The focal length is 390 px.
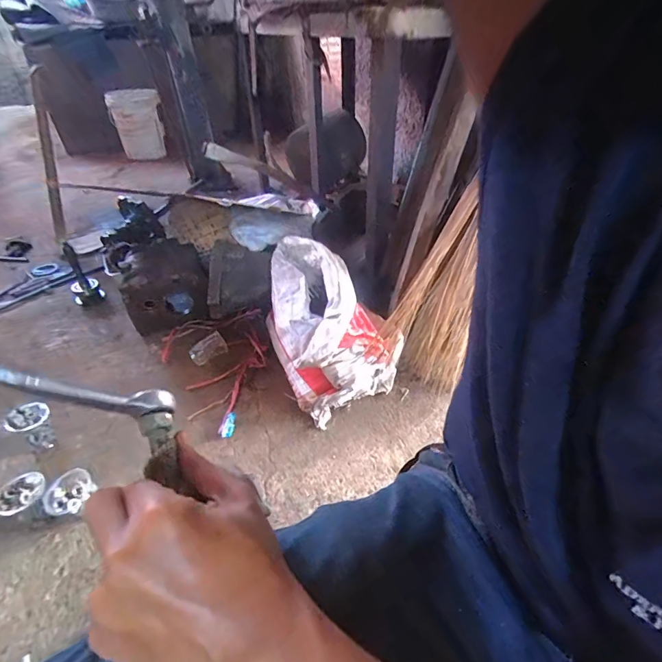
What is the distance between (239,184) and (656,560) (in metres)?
2.212

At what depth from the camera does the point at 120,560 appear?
16.9 cm

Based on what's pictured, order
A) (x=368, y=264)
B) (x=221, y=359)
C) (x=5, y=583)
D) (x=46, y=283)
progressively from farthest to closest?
(x=46, y=283)
(x=368, y=264)
(x=221, y=359)
(x=5, y=583)

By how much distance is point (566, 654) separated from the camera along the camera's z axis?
10.01 inches

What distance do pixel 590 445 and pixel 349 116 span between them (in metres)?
1.965

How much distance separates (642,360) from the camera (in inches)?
6.00

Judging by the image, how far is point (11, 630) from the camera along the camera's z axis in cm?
57.9

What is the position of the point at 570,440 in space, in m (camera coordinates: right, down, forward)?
(0.121, 0.055, 0.195)

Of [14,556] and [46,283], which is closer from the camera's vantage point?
[14,556]

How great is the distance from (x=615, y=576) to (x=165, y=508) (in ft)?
0.742

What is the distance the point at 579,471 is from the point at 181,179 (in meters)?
2.426

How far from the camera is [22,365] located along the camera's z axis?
3.410ft

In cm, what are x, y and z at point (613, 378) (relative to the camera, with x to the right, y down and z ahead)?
(12.0, 2.0, 16.5)

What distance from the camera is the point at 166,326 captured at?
1.234 m

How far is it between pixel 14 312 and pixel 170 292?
623 mm

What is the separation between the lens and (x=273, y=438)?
2.698ft

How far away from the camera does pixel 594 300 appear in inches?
6.43

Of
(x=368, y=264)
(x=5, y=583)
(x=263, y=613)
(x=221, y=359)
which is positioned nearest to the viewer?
(x=263, y=613)

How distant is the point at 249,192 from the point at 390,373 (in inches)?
63.33

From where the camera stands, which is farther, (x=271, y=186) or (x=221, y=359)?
(x=271, y=186)

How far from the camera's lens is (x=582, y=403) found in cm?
18.1

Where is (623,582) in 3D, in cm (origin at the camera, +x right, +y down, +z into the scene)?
(14.6, 12.5, 19.3)
